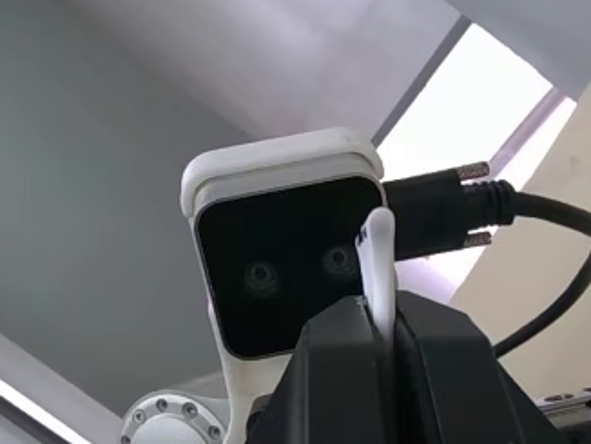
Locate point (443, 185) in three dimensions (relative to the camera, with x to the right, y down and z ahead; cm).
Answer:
(3.5, -0.9, 16.9)

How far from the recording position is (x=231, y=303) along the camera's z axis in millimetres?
163

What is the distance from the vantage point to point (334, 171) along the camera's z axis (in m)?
0.16

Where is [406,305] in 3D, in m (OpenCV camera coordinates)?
(0.013, 0.010, 0.085)

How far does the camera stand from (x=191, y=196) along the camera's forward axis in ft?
0.52

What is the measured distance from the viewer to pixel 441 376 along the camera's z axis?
68 mm

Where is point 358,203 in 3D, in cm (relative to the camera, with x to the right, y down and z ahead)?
(1.4, -0.4, 15.8)

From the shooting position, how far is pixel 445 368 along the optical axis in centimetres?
6.9

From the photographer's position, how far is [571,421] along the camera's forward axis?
212 mm

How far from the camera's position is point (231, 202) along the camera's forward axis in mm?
155

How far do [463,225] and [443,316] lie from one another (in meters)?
0.09

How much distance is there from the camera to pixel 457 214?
16.8 cm

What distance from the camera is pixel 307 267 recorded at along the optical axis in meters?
0.16
